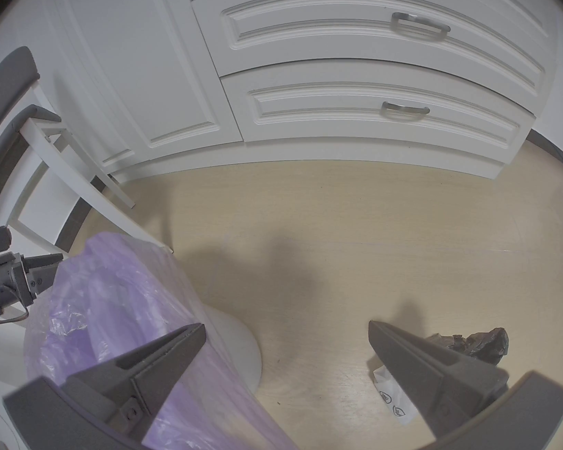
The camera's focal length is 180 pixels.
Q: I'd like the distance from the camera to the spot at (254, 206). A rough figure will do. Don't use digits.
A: four hundred forty-three millimetres
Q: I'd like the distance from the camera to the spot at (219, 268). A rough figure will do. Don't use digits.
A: three hundred sixty-seven millimetres
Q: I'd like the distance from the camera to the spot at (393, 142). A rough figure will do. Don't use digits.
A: three hundred eighty-three millimetres
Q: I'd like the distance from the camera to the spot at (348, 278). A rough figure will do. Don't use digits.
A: three hundred six millimetres
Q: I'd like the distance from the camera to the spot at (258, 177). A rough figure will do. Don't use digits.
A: five hundred millimetres
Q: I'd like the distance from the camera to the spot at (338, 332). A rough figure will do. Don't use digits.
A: two hundred fifty-nine millimetres
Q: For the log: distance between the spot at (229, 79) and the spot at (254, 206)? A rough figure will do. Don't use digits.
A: three hundred three millimetres
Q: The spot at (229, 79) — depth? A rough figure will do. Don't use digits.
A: three hundred twenty-four millimetres
